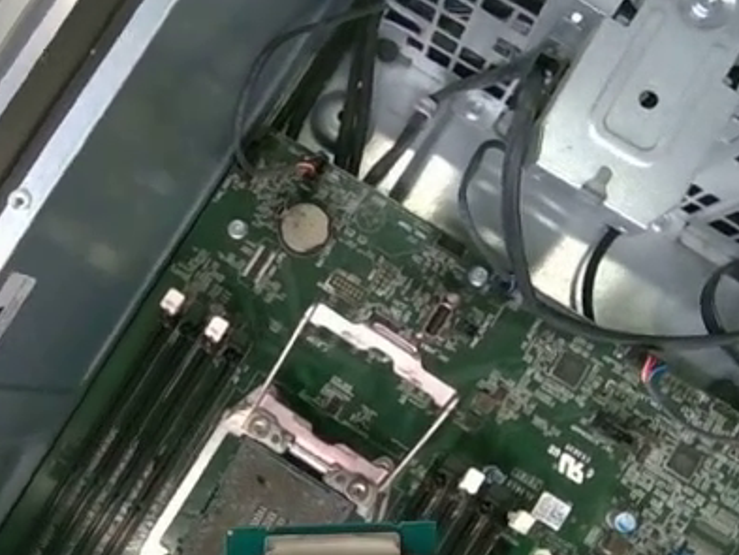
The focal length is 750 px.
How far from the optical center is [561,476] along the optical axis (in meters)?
0.304

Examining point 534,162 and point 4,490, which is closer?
point 534,162

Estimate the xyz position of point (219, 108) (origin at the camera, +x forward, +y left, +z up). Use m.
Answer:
(0.264, 0.053, 0.059)

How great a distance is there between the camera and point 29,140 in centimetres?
15.8

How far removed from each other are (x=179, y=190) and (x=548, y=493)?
0.187 m

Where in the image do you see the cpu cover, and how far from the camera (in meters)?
[360, 377], 0.304 meters

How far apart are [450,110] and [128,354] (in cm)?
17.4

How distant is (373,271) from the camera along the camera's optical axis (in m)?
0.311

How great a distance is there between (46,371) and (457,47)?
203 mm

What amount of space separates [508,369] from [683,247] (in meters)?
0.098

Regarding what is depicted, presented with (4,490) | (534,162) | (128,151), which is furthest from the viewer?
(4,490)

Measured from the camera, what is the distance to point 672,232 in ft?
1.110

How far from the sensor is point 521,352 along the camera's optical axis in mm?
311

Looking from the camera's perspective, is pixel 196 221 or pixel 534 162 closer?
pixel 534 162

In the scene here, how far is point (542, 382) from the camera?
1.015ft

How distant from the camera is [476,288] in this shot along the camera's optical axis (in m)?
0.314

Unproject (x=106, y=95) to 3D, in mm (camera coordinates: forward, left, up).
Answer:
(162, 58, 40)

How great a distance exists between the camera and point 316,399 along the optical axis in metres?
0.300
